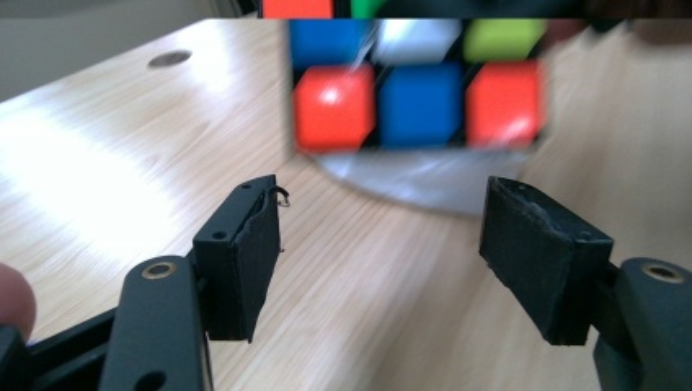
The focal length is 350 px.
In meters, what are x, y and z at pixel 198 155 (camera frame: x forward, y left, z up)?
(0.254, 0.105, 0.028)

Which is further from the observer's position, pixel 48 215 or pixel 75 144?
pixel 75 144

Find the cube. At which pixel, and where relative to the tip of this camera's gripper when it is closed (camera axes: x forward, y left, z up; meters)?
(416, 80), offset (-0.016, -0.009, 0.038)

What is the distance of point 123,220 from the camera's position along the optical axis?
210 millimetres

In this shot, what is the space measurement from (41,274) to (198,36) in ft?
1.23

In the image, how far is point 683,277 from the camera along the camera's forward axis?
63mm

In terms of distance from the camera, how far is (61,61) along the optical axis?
129.9cm

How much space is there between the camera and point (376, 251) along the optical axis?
0.577 feet

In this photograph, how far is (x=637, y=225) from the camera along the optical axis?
0.17 metres

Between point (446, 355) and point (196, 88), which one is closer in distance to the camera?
point (446, 355)

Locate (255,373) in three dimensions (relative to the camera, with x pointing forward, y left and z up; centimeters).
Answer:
(13.8, 3.5, -7.0)

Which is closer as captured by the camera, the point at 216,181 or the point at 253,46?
the point at 216,181

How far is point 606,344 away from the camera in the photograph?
0.07m

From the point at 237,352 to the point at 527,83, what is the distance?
14.2 cm

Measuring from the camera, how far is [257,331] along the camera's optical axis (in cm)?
15.0

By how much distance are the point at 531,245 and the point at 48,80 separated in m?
1.70

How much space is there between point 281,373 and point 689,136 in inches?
10.85

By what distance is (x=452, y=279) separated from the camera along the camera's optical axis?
6.30 inches
